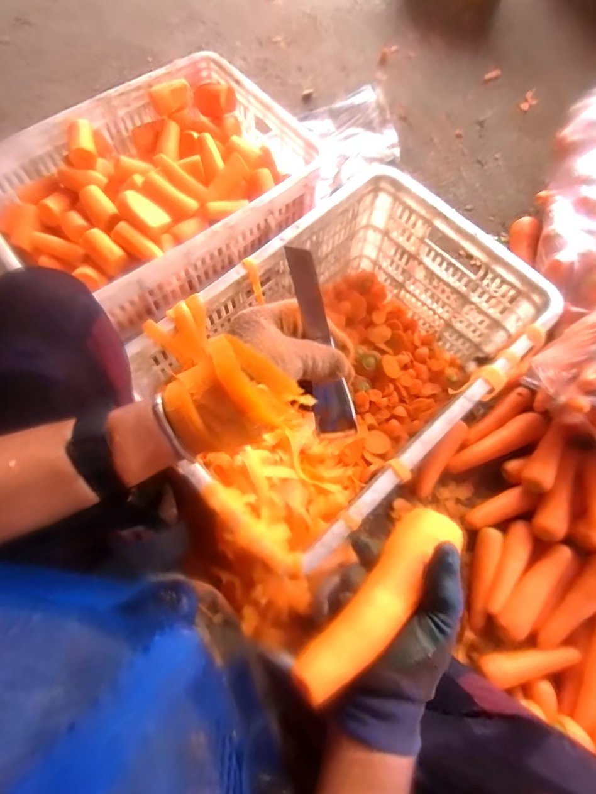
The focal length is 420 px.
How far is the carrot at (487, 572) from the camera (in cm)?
70.1
